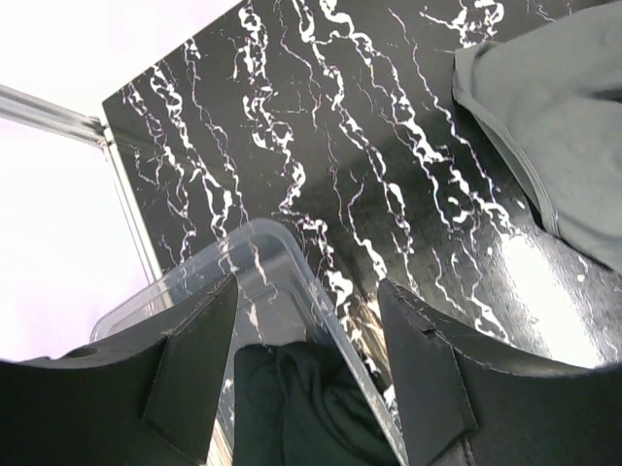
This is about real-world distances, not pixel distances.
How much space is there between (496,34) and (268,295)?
1.338 feet

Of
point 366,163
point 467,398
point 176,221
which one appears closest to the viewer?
point 467,398

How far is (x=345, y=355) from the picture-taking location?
0.371 meters

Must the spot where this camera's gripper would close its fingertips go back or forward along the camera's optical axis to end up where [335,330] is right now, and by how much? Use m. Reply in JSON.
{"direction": "forward", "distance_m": 0.226}

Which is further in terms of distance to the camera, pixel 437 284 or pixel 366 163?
pixel 366 163

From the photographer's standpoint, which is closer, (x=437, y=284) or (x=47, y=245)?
(x=437, y=284)

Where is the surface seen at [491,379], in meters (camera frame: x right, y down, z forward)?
(0.027, 0.022, 0.057)

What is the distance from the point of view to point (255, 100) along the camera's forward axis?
0.510 m

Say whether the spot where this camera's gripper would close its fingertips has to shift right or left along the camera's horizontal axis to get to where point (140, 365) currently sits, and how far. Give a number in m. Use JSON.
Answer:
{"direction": "left", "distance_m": 0.029}

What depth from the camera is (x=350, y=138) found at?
1.535 feet

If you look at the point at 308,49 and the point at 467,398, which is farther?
the point at 308,49

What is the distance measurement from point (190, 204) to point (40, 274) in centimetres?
19.8

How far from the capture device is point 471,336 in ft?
0.285

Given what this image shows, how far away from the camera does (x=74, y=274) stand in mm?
486

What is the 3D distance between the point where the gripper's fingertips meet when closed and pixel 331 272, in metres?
0.323

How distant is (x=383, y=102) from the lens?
456 millimetres

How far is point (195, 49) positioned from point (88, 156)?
242 mm

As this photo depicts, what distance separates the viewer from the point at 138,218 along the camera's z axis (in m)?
0.564

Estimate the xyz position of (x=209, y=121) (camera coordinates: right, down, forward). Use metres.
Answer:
(-0.145, -0.161, 0.531)

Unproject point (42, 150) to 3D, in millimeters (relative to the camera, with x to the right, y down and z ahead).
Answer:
(-375, -119, 521)

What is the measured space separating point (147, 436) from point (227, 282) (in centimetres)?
6.9

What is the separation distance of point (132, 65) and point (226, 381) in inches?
18.49

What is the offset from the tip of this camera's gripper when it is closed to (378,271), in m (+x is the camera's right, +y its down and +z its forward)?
(0.081, 0.022, 0.303)

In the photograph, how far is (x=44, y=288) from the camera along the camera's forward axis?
0.442 metres

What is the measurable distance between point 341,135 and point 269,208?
131mm

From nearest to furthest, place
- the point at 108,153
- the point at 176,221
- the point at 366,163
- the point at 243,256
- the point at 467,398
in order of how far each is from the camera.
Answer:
the point at 467,398
the point at 366,163
the point at 243,256
the point at 176,221
the point at 108,153

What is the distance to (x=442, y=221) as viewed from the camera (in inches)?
17.00
